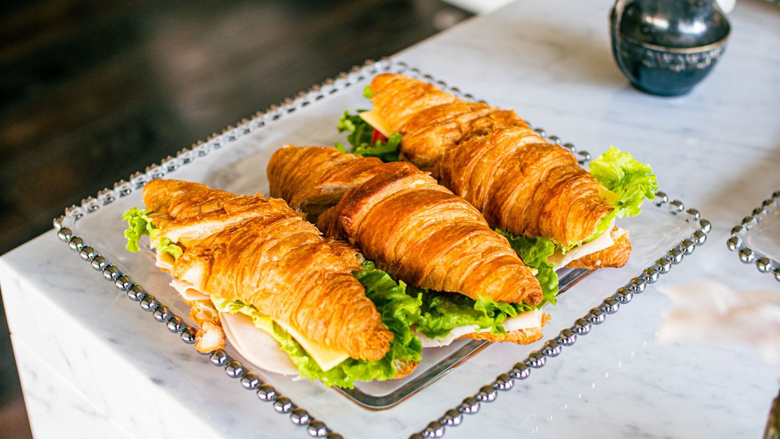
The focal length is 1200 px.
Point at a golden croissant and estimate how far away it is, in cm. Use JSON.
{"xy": [404, 222], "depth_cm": 63.7}
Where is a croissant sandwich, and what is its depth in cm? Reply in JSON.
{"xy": [505, 169], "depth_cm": 68.8}
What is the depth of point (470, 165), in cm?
69.3
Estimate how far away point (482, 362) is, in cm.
62.4
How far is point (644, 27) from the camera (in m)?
0.84
